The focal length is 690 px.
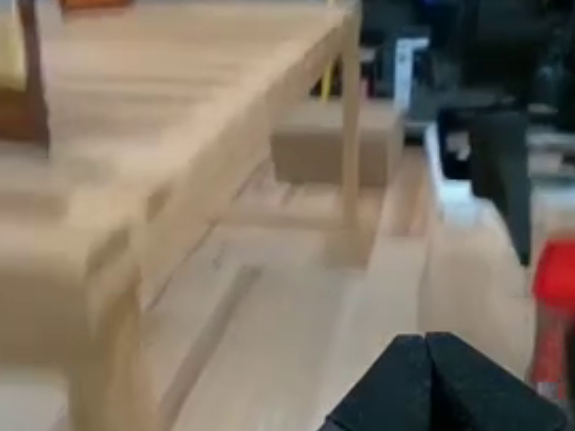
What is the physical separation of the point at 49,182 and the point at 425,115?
62.0 centimetres

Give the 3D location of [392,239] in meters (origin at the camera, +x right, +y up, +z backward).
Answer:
(0.080, -0.019, -0.516)

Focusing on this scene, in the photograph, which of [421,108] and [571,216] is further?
[421,108]

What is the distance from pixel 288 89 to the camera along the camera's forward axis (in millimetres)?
275

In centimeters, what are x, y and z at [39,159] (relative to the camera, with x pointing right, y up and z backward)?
(-6.2, 1.4, -18.0)

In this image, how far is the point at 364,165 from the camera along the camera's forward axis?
2.001 feet

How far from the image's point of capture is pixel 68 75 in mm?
269

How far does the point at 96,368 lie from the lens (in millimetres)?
134

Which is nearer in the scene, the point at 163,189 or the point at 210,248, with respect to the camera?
the point at 163,189

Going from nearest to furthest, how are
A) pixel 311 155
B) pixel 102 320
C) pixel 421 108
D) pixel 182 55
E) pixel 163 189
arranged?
pixel 102 320, pixel 163 189, pixel 182 55, pixel 311 155, pixel 421 108

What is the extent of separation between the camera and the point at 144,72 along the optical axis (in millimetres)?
271

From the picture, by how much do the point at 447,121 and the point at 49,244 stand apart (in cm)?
26.8

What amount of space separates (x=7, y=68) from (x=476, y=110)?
241mm

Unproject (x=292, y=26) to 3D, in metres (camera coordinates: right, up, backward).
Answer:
(0.004, 0.102, -0.375)

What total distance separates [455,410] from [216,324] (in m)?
0.35

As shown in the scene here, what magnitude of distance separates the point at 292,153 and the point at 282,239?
124mm

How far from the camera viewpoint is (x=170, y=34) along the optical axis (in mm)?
348

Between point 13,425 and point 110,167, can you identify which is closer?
point 110,167

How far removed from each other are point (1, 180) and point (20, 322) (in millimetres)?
47

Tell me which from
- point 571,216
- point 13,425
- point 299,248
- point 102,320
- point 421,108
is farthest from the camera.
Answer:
point 421,108

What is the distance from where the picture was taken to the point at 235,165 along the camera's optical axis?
0.21 m

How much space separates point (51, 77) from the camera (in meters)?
0.27

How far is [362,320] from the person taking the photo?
414mm
